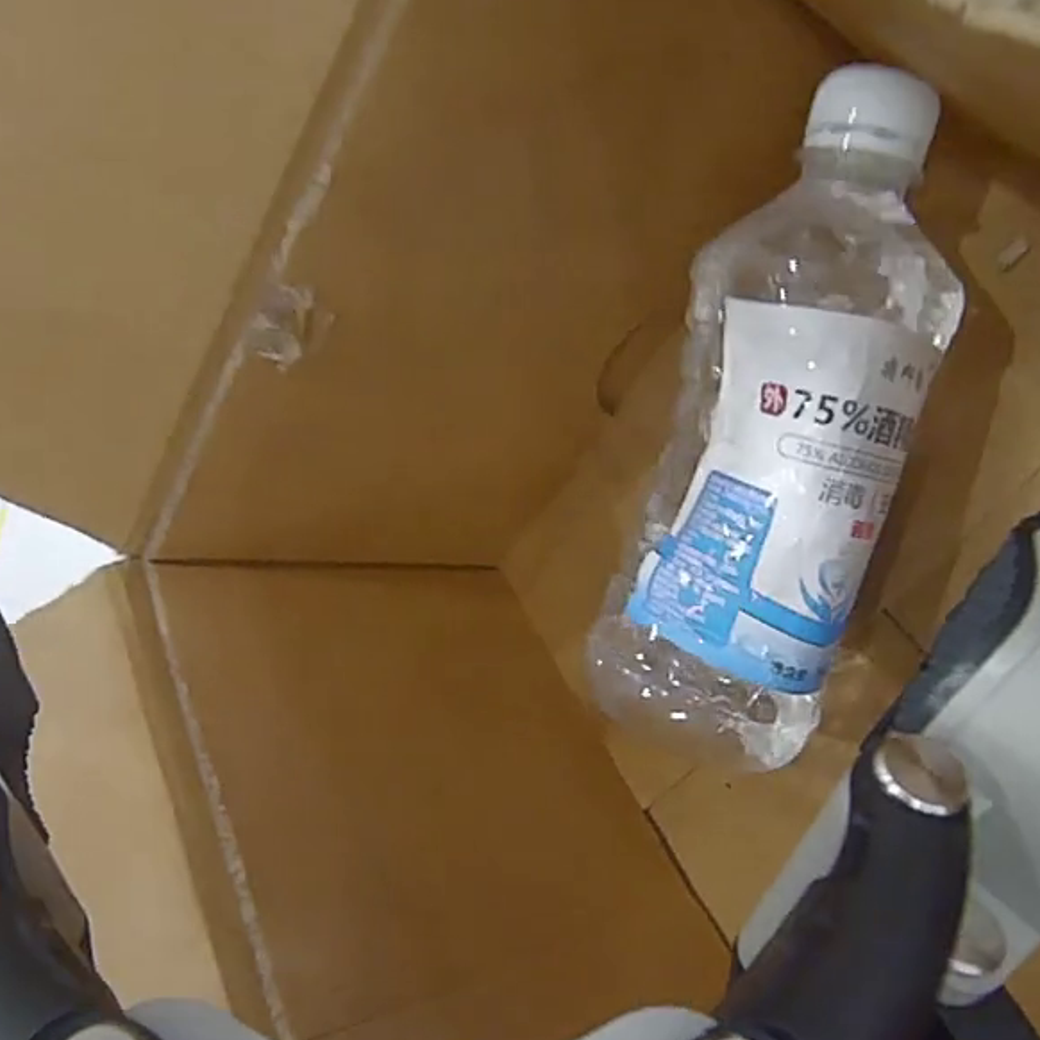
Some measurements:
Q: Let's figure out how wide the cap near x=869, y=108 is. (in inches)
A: 1.0 inches
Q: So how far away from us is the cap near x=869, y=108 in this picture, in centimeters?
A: 18.6 centimeters
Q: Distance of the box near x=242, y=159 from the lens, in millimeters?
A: 197 millimeters
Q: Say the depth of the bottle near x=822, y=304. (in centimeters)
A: 18.7 centimeters
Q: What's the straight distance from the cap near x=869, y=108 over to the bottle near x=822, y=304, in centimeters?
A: 4.6 centimeters
